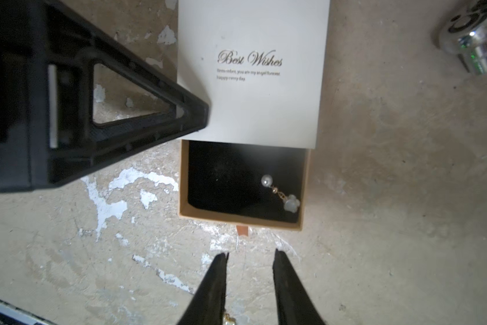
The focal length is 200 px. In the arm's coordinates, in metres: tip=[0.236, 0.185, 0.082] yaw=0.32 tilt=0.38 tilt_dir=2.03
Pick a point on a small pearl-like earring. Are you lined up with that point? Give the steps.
Small pearl-like earring: pixel (291, 199)
Going straight down, the gripper lands at: (253, 223)
Error right in the image: about 0.027 m
Error up in the image: about 0.015 m
Image right, in the arm's axes = (cos(yaw), sin(yaw)) = (cos(0.32), sin(0.32)) = (0.949, 0.315)
Image up, in the arm's axes = (-sin(yaw), cos(yaw)) = (-0.315, 0.949)
Move = error right * image right + error up * image up = 0.027 * (0.949, 0.315) + 0.015 * (-0.315, 0.949) = (0.021, 0.023) m
Target = tip + move = (0.236, 0.185) + (0.021, 0.023) = (0.257, 0.208) m
Distance to move = sqrt(0.021^2 + 0.023^2) = 0.031 m
Lined up (within 0.02 m)? 0.031 >= 0.02, so no
